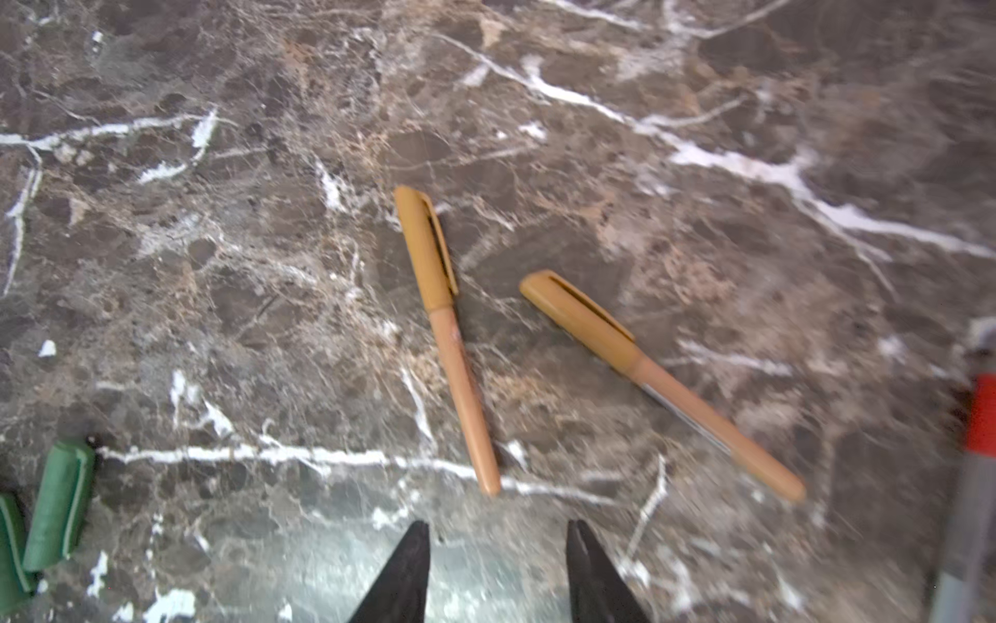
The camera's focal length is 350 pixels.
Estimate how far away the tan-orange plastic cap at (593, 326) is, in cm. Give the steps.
Real size: about 5.8 cm
Edge pixels: (527, 275), (637, 360)
Size in pixels = sqrt((637 - 527)^2 + (360 - 275)^2) = 139 px
Depth = focal length * real size / size in pixels = 350 * 5.8 / 139 = 14.6 cm
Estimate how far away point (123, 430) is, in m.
0.184
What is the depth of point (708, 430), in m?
0.144
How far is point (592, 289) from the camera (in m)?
0.163
